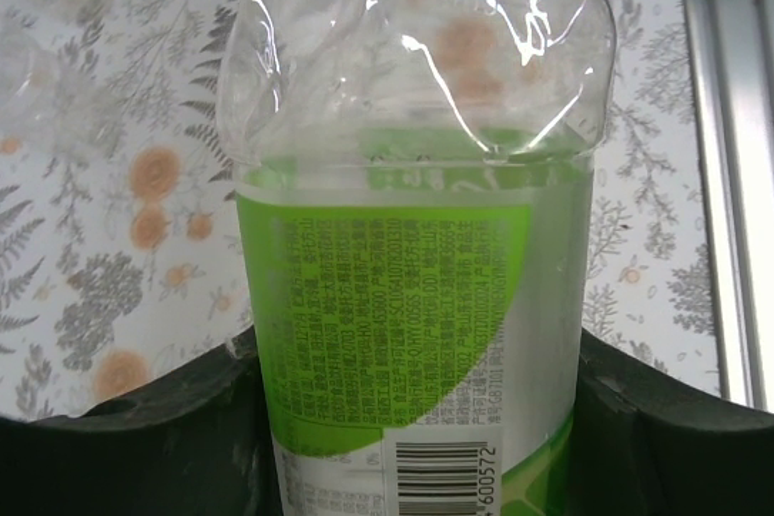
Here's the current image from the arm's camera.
What lateral offset separates the bottle seen at (24, 90) from the gripper's fingertips?
A: left: 0.314 m
B: right: 0.314 m
A
With 0.1 m more along my pointing direction, would I still be short of the bottle seen at (24, 90)?
A: No
B: Yes
B
